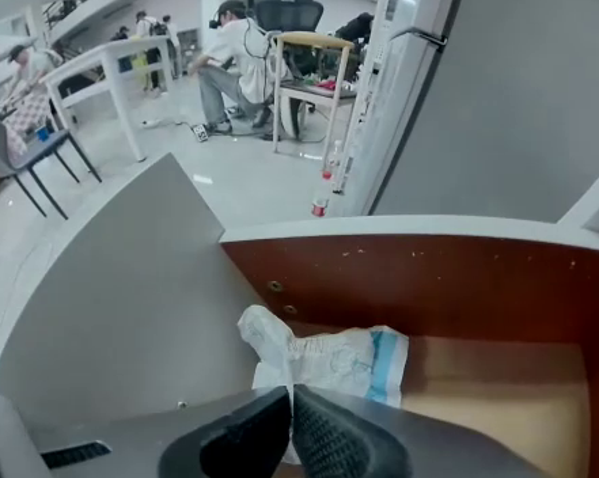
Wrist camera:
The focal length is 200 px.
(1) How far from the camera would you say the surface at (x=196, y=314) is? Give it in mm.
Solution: About 124mm
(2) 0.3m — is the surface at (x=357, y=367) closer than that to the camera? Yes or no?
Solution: Yes
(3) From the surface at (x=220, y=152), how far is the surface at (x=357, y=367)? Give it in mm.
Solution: About 1620mm
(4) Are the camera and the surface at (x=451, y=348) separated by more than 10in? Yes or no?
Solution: No
